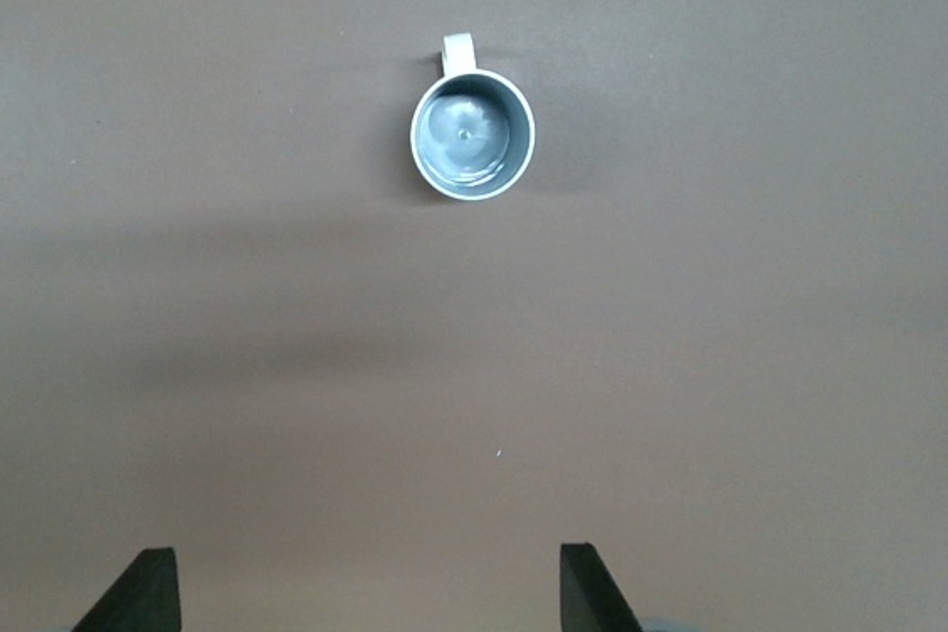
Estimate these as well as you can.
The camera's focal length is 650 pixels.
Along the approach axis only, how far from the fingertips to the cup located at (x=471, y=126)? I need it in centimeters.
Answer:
Roughly 37.1 centimeters.
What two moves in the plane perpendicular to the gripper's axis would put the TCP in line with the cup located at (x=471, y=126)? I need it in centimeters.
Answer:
Go 5.9 centimeters right and 16.9 centimeters up.
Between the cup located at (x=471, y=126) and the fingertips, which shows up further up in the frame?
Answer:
The cup located at (x=471, y=126) is further up in the frame.
